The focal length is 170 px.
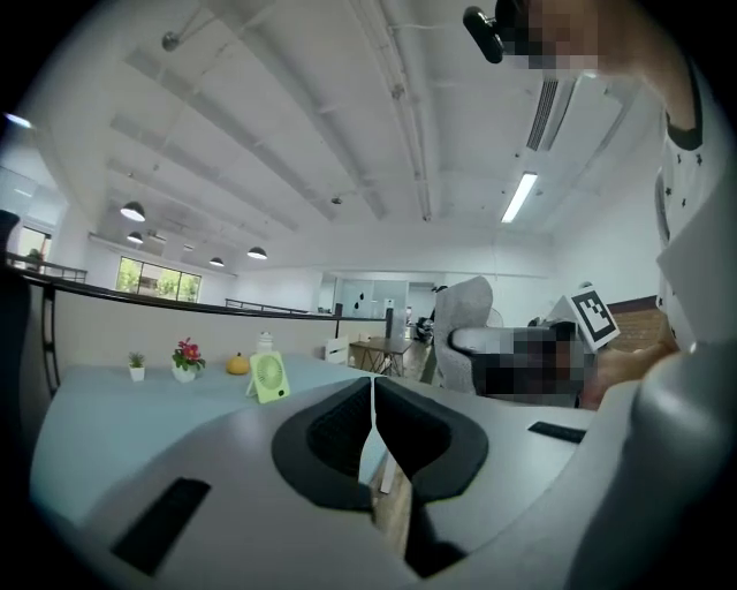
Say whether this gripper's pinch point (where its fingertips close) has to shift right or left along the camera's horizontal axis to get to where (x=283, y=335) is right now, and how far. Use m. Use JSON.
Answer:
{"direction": "left", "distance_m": 0.557}

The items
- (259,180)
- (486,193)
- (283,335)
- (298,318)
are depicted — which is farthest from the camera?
(259,180)

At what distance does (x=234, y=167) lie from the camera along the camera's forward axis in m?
2.552

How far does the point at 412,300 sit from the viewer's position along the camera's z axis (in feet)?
15.442

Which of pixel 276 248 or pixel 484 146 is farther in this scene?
pixel 276 248

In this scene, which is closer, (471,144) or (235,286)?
(471,144)

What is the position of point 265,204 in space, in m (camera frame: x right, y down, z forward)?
(-2.743, -2.301, 3.904)

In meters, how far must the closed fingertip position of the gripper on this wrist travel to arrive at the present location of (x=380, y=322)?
2.846

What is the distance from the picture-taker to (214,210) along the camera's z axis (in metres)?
3.527

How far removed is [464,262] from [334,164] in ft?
10.670

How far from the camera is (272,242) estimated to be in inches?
216.21

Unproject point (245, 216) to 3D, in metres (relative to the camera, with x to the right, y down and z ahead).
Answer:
(-3.495, -2.142, 4.083)

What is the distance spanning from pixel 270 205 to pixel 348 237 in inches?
90.31

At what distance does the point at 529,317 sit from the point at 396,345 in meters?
2.968

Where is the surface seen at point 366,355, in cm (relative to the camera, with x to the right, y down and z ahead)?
(-3.2, 72.5, 190.4)

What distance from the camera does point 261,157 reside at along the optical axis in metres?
2.399

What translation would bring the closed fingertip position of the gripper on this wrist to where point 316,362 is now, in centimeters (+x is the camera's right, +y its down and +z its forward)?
(-33.7, 38.2, 89.1)

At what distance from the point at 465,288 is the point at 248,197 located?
200.55 inches

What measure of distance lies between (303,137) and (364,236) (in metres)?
2.667

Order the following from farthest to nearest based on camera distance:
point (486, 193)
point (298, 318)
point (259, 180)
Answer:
point (259, 180) → point (486, 193) → point (298, 318)

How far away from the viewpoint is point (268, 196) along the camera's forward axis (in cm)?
359.5

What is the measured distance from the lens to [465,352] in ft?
0.519

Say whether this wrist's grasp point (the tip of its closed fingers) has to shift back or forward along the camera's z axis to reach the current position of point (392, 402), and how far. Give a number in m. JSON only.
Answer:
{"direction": "back", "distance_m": 0.024}

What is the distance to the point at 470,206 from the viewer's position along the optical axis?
123.70 inches

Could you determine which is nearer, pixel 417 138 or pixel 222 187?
pixel 417 138

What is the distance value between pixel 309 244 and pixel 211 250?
3465 millimetres

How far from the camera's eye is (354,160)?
264.3cm
